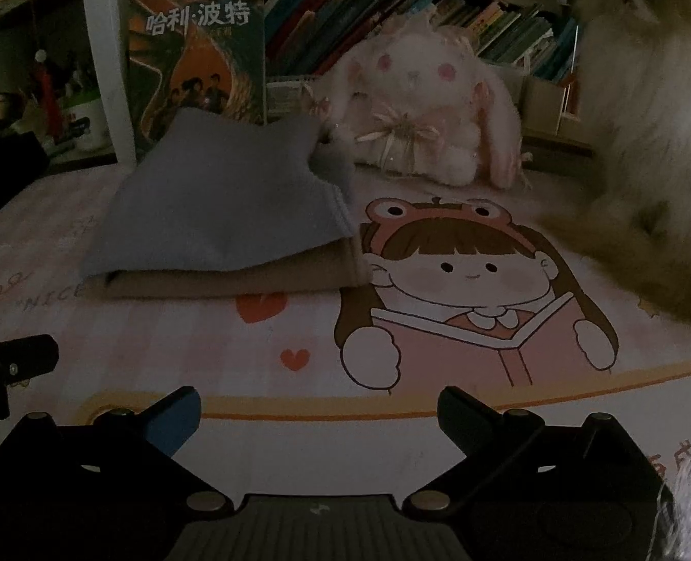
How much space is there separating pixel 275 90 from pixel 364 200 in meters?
0.194

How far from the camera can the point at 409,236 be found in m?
0.305

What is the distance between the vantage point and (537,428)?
3.14 inches

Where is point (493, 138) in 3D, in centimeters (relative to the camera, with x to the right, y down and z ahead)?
(15.0, -14.2, 34.3)

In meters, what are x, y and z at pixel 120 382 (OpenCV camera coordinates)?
(-0.130, 0.058, 0.188)

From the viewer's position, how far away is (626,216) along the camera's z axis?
0.988 ft

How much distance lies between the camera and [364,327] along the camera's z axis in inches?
8.99

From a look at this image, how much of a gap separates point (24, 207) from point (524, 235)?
58.0cm

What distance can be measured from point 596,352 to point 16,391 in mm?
388

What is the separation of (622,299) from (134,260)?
0.369m

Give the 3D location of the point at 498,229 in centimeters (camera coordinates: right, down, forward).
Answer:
(13.7, -4.6, 32.0)

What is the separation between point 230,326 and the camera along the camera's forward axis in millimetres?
225

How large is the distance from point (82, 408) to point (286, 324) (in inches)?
5.36

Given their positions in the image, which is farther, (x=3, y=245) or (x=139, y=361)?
(x=3, y=245)

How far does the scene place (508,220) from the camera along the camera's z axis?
0.334m

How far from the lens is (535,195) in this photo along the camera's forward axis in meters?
0.381

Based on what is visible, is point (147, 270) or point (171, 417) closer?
point (171, 417)

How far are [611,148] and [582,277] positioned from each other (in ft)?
0.517

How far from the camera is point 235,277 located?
234 millimetres

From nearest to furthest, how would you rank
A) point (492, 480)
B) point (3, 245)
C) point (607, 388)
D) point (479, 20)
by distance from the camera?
point (492, 480)
point (607, 388)
point (3, 245)
point (479, 20)

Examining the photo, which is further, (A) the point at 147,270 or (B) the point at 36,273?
(B) the point at 36,273

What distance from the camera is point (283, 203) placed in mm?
222

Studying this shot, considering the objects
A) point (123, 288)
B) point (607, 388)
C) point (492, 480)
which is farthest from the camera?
point (123, 288)
